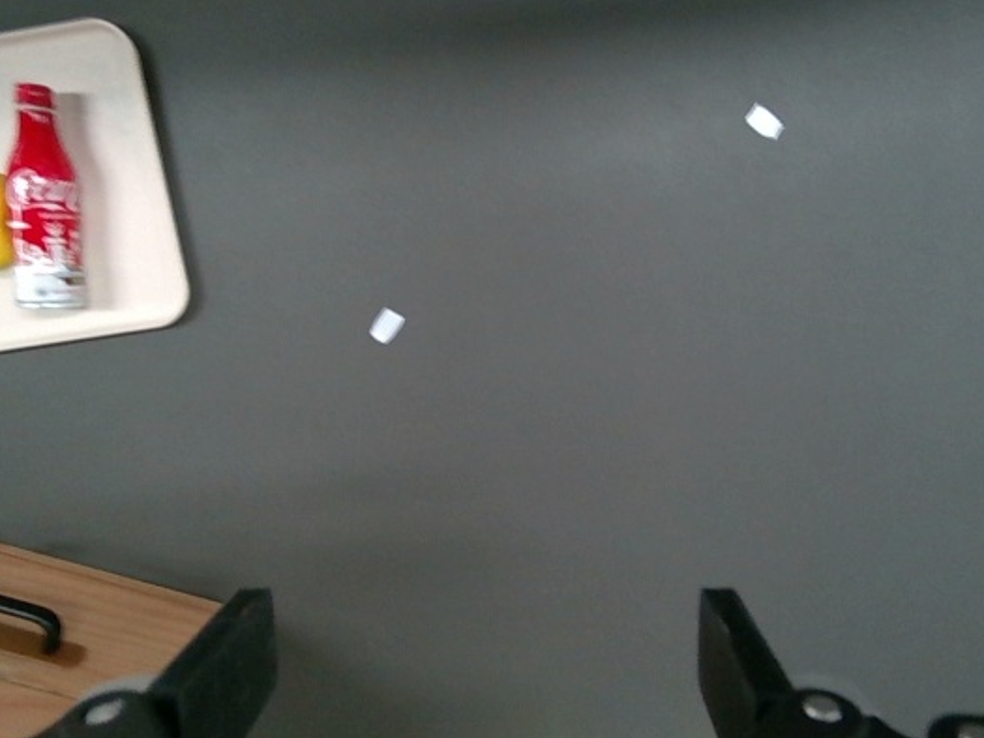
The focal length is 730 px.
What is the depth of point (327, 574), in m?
0.691
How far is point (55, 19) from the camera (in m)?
0.623
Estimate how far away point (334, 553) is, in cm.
68.8
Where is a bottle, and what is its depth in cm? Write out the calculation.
Position in the image: (42, 180)
Edges: (32, 86), (52, 306)
Apparent span = sqrt((52 - 32)^2 + (306 - 86)^2) = 221 px
Physical span ≈ 18.6 cm
Distance from the camera = focal length * physical span / apparent span = 730 * 18.6 / 221 = 61.4 cm
